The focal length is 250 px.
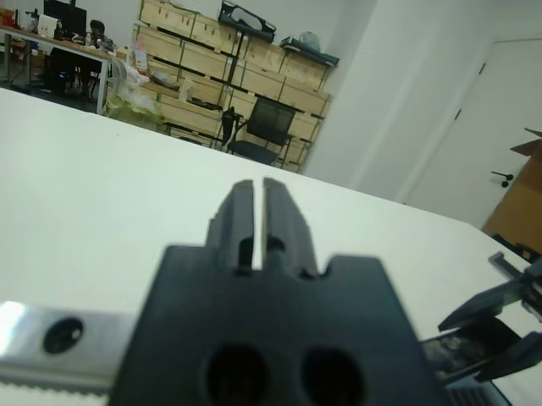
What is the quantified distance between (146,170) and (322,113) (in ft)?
8.97

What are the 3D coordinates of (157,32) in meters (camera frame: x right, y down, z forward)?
(-1.023, -1.794, 2.593)

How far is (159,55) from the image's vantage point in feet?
8.75

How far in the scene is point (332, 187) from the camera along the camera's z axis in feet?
2.14

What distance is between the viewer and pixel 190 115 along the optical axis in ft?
8.44

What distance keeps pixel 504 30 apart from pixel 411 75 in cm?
87.9

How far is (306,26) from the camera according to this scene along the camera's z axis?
9.224 ft

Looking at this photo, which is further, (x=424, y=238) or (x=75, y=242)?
(x=424, y=238)

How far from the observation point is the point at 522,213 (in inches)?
64.86

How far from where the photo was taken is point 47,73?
9.372 feet

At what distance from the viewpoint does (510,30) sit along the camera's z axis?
2091 mm

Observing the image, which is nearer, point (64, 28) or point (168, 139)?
point (168, 139)

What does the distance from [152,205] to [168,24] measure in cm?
304.2

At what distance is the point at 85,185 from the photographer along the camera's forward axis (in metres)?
0.30

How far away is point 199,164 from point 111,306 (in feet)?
1.16

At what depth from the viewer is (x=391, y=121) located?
2592 mm

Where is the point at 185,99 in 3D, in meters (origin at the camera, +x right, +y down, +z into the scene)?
(-0.736, -1.104, 2.624)

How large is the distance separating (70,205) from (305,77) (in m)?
2.98

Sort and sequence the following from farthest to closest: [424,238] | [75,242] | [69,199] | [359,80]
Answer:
[359,80], [424,238], [69,199], [75,242]

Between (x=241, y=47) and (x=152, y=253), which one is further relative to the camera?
(x=241, y=47)

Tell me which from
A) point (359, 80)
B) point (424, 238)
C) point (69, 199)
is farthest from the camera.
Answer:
point (359, 80)

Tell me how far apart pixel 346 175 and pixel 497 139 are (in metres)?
1.27

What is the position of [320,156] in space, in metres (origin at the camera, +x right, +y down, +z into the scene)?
(0.714, -0.535, 2.765)
